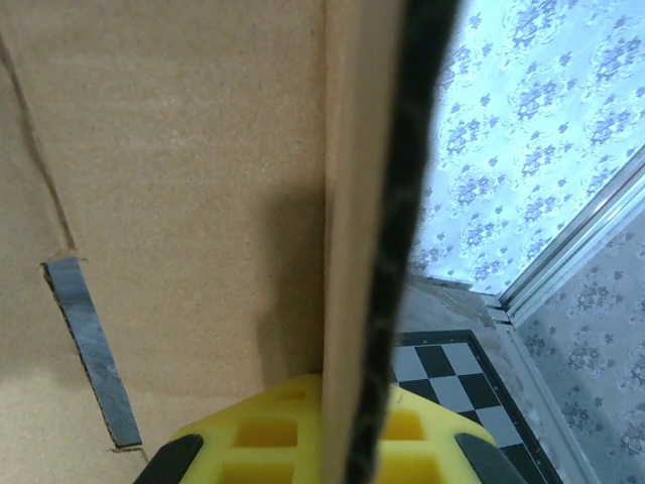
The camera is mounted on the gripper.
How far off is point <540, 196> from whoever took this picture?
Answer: 54.2 cm
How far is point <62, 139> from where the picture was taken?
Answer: 6.8 cm
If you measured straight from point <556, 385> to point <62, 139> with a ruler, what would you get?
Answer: 69.6 cm
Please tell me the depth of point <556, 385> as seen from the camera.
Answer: 58.9 cm
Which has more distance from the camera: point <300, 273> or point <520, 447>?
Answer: point <520, 447>
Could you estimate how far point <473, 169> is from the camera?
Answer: 50.0 cm
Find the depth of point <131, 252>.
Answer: 7.9 cm
